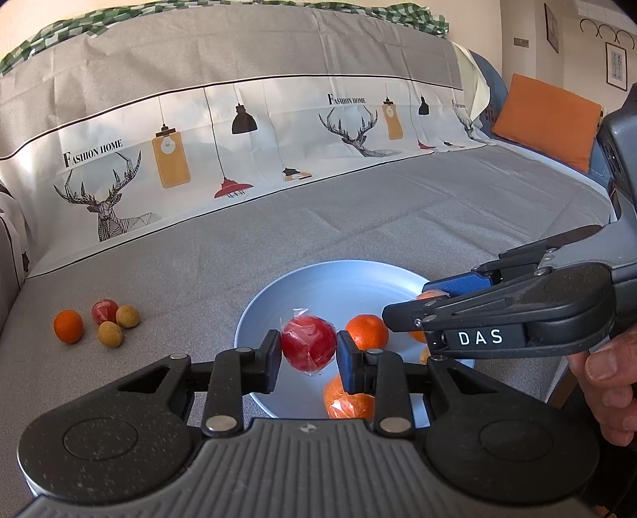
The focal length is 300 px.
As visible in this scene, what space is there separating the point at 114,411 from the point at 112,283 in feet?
1.180

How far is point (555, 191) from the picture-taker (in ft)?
1.897

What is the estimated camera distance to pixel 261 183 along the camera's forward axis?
0.587 m

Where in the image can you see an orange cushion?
(548, 119)

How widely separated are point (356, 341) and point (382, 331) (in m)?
0.023

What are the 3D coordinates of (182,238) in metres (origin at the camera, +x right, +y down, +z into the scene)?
(-0.198, -0.043, 0.429)

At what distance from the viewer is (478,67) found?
3.081 feet

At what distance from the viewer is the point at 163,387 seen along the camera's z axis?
7.1 centimetres

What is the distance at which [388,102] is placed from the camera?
0.758 meters

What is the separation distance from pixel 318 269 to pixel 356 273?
0.135ft

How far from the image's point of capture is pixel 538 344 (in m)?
0.082

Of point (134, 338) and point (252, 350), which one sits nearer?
point (252, 350)

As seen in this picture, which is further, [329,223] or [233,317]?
[329,223]

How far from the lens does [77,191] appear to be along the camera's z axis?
43.2 cm

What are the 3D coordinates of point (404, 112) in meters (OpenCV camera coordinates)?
(0.291, -0.473, 0.796)

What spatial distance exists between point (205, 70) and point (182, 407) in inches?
25.44

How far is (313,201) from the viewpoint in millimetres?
509

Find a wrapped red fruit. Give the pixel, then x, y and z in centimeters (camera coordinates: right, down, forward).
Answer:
[308, 342], at (-0.1, 3.8, 14.4)
